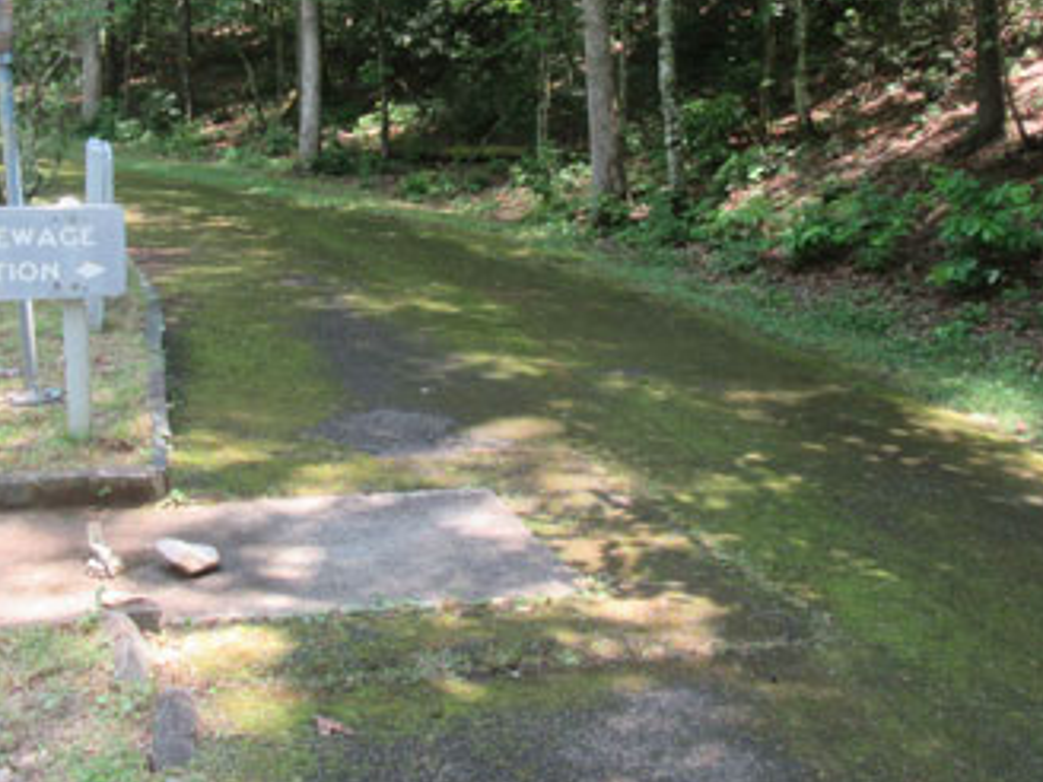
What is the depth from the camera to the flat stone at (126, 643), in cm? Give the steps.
Edges: (118, 611), (138, 683)
True size across the view ~ 22.9 cm
Apparent size = sqrt((138 - 118)**2 + (683 - 611)**2) = 75 px
Focal length ~ 1250 px
Depth = focal length * true size / apparent size = 1250 * 22.9 / 75 = 381.7 cm
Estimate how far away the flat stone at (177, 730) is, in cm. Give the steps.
Edges: (174, 689), (174, 769)
True size across the view ~ 21.6 cm
Apparent size = 769 - 689 = 80 px
Depth = focal length * true size / apparent size = 1250 * 21.6 / 80 = 337.5 cm
